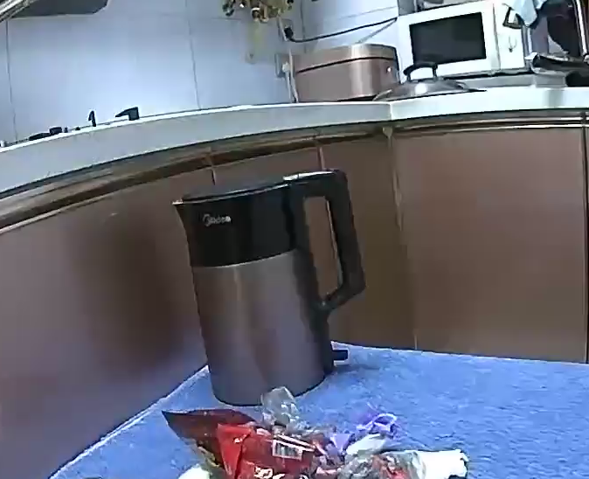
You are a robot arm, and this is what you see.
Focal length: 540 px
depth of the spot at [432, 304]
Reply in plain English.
Its depth is about 128.9 centimeters.
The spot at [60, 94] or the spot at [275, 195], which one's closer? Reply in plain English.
The spot at [275, 195] sits closer.
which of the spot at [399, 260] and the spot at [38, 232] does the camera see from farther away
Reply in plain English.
I think the spot at [399, 260].
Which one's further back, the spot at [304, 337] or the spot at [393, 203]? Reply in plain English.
It's the spot at [393, 203].
